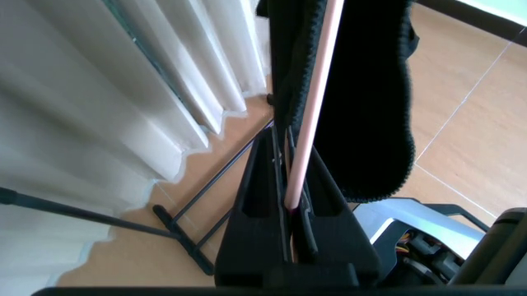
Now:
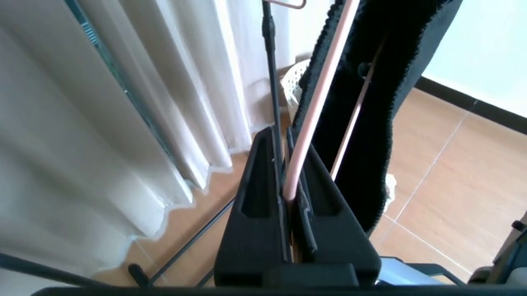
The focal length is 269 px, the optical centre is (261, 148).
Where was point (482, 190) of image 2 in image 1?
[515, 130]
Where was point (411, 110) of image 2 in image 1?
[441, 44]
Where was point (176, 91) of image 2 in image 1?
[184, 32]
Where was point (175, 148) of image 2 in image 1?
[188, 95]
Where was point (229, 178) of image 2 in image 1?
[244, 122]
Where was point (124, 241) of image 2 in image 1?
[146, 184]
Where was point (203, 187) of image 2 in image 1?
[218, 132]
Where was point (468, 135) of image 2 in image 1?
[507, 69]
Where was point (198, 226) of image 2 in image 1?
[215, 170]
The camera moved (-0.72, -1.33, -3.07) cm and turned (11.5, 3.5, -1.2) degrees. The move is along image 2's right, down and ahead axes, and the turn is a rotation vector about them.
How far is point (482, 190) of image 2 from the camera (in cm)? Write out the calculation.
Match in image 1: (515, 130)
Lens distortion: small
With the camera's turn undone = (515, 130) rotated by (-11.5, -3.5, 1.2) degrees = (487, 189)
Disparity in x = 487 - 482 = 5 px, too small to triangulate
Estimated depth: about 119.4 cm
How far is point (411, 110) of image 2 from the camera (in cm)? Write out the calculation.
Match in image 1: (441, 44)
Lens distortion: small
With the camera's turn undone = (441, 44) rotated by (-11.5, -3.5, 1.2) degrees = (411, 108)
Disparity in y = 108 - 110 = -2 px, too small to triangulate
Estimated depth: about 150.6 cm
